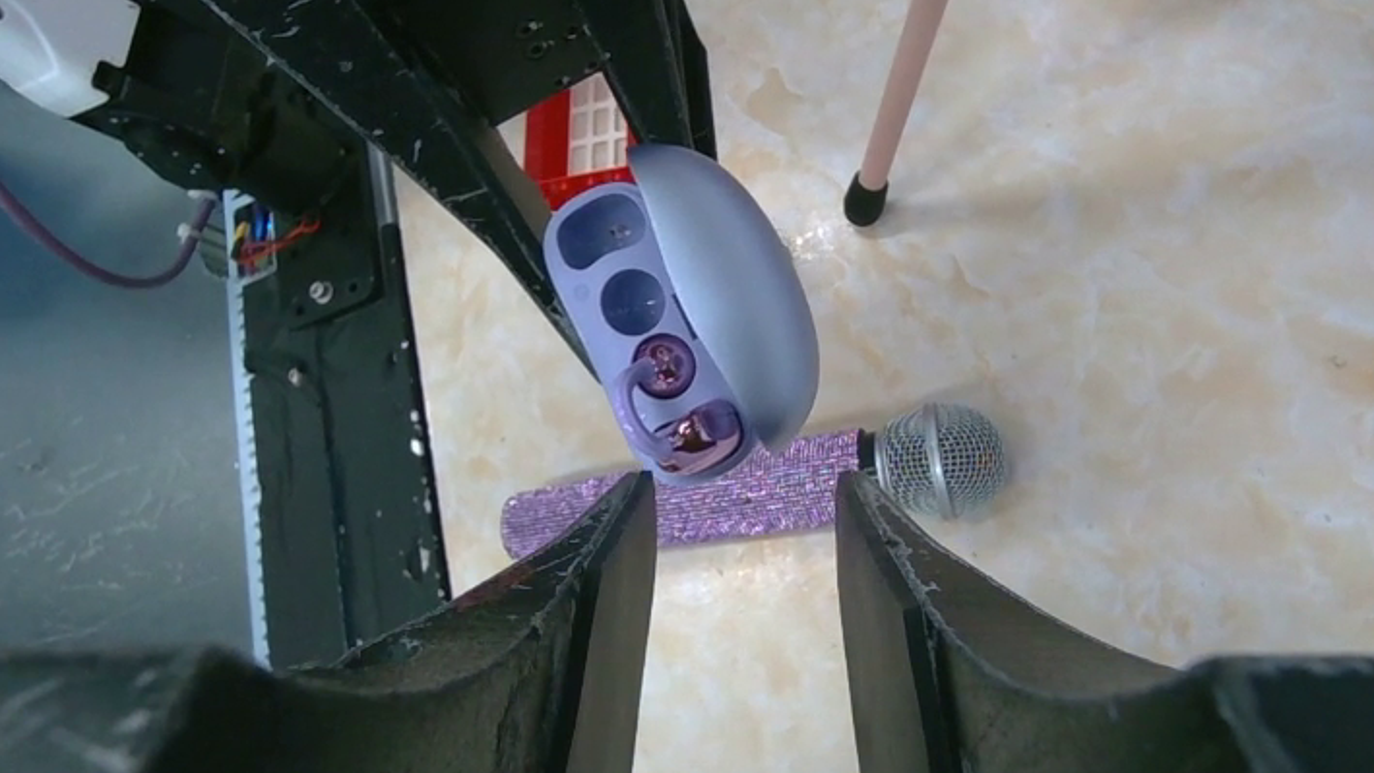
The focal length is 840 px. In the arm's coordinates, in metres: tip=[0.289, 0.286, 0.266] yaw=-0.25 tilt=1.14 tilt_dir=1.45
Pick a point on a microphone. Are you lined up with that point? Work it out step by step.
Microphone: at (935, 456)
Where the gripper would land if lowered straight down: (900, 552)
Offset right in the picture ≈ 0.021 m
Offset up in the picture ≈ 0.035 m
Picture right, in the arm's axes = (cos(yaw), sin(yaw)) = (cos(-0.25), sin(-0.25)) = (0.969, -0.247)
Picture up, in the arm's axes = (-sin(yaw), cos(yaw)) = (0.247, 0.969)
Move = offset right · picture right + offset up · picture up = 0.021 · (0.969, -0.247) + 0.035 · (0.247, 0.969) = (0.029, 0.029) m
New position = tip + move = (0.289, 0.286) + (0.029, 0.029) = (0.318, 0.315) m
Length of the move = √(0.029² + 0.029²) = 0.041 m
Lined up (within 0.02 m)? 0.041 ≥ 0.02, so no
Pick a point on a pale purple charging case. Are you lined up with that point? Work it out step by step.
Pale purple charging case: at (667, 256)
Where the gripper would land if lowered straight down: (900, 552)
Offset right in the picture ≈ -0.009 m
Offset up in the picture ≈ 0.038 m
Picture right, in the arm's axes = (cos(yaw), sin(yaw)) = (cos(-0.25), sin(-0.25)) = (0.969, -0.247)
Picture up, in the arm's axes = (-sin(yaw), cos(yaw)) = (0.247, 0.969)
Move = offset right · picture right + offset up · picture up = -0.009 · (0.969, -0.247) + 0.038 · (0.247, 0.969) = (0.001, 0.039) m
New position = tip + move = (0.289, 0.286) + (0.001, 0.039) = (0.290, 0.325) m
Length of the move = √(0.001² + 0.039²) = 0.039 m
Lined up (within 0.02 m)? 0.039 ≥ 0.02, so no
